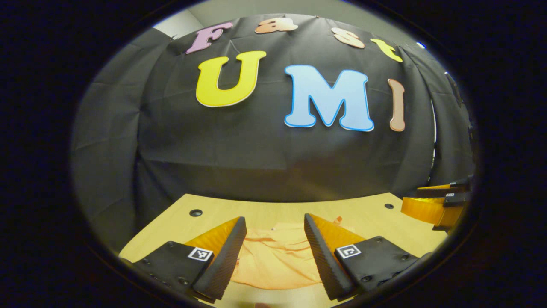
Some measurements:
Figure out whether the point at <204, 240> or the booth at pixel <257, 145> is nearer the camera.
It looks like the point at <204, 240> is nearer.
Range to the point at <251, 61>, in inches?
About 19.7 in from the camera.
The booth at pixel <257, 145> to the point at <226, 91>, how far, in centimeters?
Close to 32.4 cm.
